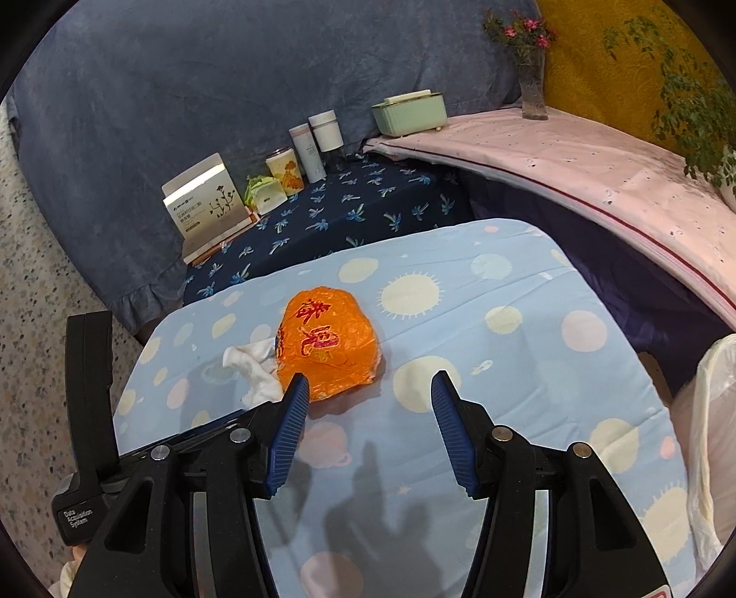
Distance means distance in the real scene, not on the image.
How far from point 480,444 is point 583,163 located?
561 millimetres

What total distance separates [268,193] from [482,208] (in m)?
0.581

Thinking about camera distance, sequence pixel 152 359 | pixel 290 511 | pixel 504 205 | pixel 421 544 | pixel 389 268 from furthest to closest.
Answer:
pixel 504 205 → pixel 152 359 → pixel 389 268 → pixel 290 511 → pixel 421 544

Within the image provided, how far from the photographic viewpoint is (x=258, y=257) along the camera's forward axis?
536 mm

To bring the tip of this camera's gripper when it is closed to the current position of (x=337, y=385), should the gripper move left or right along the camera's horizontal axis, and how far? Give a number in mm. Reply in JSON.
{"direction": "left", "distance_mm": 25}

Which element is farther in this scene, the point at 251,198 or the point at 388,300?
the point at 251,198

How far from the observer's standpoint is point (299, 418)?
102 millimetres

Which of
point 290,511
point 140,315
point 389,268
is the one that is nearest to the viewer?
point 290,511

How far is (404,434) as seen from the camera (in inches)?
7.63

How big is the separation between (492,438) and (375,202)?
57.1 cm

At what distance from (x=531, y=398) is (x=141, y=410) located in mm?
467

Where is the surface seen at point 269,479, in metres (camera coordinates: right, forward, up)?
(-0.028, 0.065, -0.047)

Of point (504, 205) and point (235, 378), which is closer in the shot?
point (235, 378)

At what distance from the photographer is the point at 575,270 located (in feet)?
0.848

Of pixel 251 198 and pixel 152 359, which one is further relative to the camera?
pixel 251 198

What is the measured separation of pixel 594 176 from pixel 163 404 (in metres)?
0.702

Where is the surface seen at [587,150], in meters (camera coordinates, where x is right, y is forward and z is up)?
(0.478, 0.415, 0.351)

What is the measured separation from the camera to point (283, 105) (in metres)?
0.651

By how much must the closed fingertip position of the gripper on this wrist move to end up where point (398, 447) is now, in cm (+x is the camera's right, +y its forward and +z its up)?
(1.9, 5.8, -6.3)

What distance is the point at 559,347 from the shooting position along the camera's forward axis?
0.200 metres

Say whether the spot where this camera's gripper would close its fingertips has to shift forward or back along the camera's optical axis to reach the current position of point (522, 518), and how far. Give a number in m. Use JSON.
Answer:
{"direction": "back", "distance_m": 0.084}

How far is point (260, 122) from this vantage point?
65.5cm

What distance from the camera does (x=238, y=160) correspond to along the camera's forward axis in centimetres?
70.3

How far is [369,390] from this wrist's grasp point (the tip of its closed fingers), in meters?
0.104

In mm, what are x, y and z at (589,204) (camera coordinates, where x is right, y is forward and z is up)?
(299, 284, 143)

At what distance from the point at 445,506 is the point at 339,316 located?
7.21 inches

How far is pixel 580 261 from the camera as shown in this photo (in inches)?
19.07
